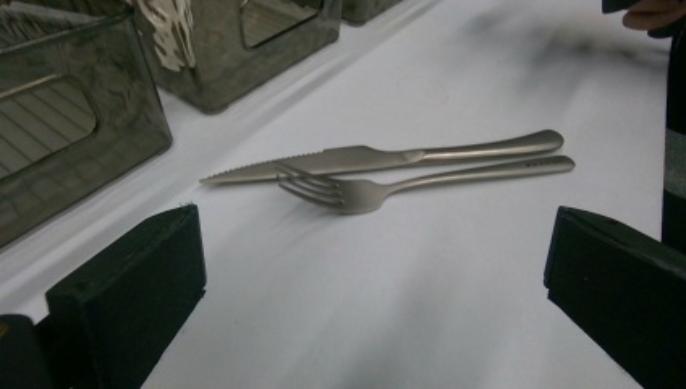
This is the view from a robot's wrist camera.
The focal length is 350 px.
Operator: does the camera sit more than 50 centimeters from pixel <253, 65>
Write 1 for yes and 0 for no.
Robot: 0
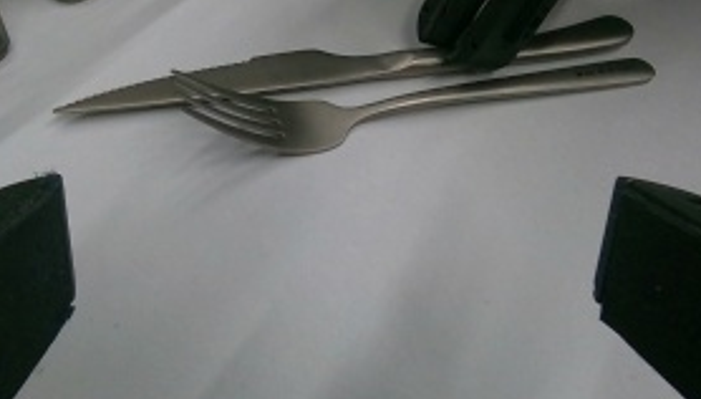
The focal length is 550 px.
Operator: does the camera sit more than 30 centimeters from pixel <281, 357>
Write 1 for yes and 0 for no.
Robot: 0
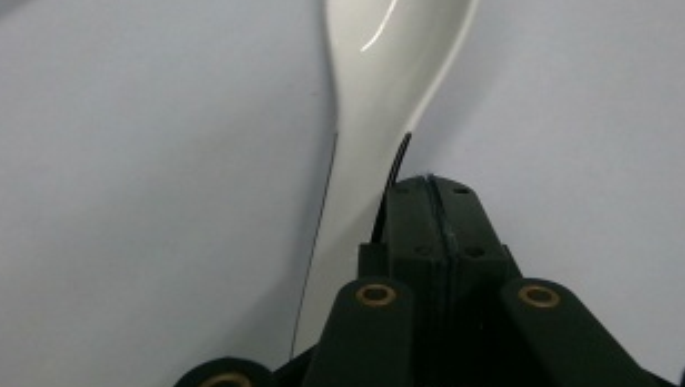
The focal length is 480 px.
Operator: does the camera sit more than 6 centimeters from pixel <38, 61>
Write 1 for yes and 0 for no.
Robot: 1
